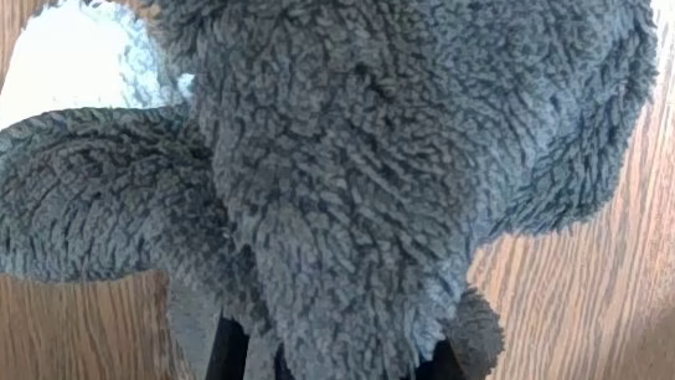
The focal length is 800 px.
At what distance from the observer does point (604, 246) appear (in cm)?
48.8

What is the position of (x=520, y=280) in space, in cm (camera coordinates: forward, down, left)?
(49.1, 5.4, -10.7)

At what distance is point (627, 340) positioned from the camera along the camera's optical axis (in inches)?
20.22

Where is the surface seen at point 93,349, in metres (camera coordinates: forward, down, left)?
(0.482, 0.099, 0.156)

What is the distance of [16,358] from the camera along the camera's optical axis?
479 millimetres

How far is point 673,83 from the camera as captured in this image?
18.14 inches

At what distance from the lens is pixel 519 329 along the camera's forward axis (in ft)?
1.654

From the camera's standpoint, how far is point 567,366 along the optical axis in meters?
0.516

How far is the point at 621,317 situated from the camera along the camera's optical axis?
1.661ft

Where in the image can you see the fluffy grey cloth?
[350,98]

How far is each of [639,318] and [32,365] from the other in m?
0.381

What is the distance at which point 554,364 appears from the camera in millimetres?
514
